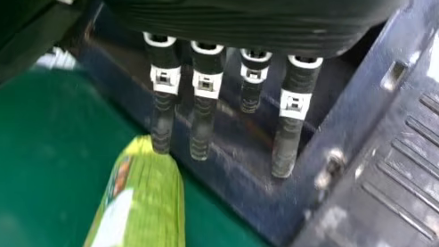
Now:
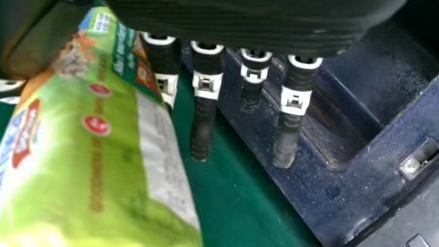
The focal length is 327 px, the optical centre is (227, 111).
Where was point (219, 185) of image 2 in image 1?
[195, 220]
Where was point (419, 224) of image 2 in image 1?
[330, 220]
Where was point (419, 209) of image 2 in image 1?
[328, 211]
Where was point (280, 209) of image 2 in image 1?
[241, 226]
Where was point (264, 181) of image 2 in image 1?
[226, 209]
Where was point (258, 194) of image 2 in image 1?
[224, 220]
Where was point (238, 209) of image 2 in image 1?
[211, 234]
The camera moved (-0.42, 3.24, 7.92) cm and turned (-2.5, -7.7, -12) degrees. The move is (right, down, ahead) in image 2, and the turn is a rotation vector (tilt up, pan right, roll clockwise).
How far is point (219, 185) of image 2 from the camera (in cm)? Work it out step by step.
Same point in image 1: (195, 220)
Lens distortion: too large to triangulate
Depth by eye ≈ 18.5 cm
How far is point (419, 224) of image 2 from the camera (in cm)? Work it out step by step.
Same point in image 1: (330, 220)
Lens distortion: too large to triangulate
Depth by eye ≈ 12.8 cm
